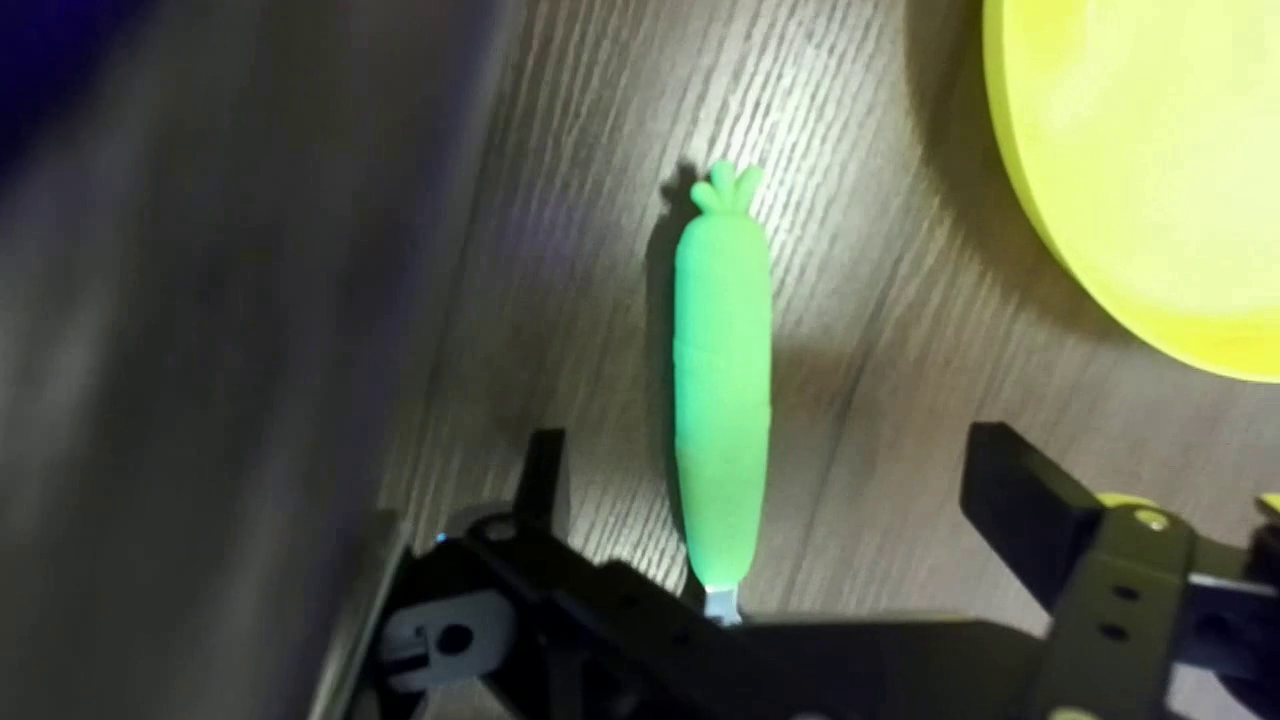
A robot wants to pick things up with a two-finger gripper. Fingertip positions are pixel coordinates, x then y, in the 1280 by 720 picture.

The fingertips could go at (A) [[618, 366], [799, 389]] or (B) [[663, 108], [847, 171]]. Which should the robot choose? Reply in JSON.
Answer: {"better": "A", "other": "slips"}

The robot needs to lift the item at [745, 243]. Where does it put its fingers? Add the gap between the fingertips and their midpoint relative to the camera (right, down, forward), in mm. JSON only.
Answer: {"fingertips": [[621, 397], [797, 387]], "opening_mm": 42, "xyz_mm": [16, 7, 169]}

